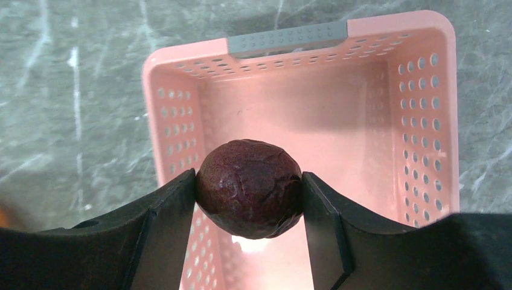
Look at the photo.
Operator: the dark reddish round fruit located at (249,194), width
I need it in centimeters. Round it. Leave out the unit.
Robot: 5
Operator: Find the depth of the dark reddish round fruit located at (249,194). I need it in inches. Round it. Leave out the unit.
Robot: 5
